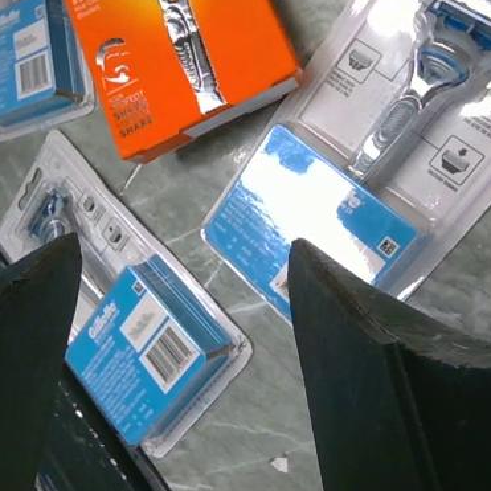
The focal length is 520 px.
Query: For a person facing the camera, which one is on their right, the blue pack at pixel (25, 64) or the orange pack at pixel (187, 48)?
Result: the blue pack
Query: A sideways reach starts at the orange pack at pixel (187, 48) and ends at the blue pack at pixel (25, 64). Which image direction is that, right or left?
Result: left
